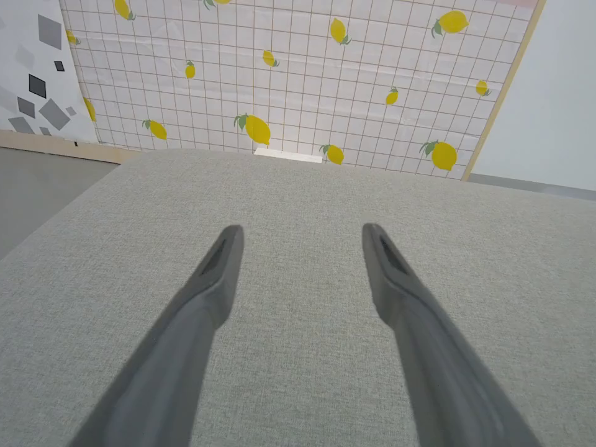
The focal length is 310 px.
the depth at the spot at pixel (0, 158)? [meters] Tell me briefly.
=> I'd say 1.063 metres.
How far off is the spot at pixel (218, 37) from the spot at pixel (0, 158)? [meters] Tell me briefly.
=> They're about 0.977 metres apart.
Roughly how much farther back than the spot at pixel (383, 248) is the spot at pixel (161, 266)? [meters] Tell me briefly.
=> I'd say 0.176 metres.
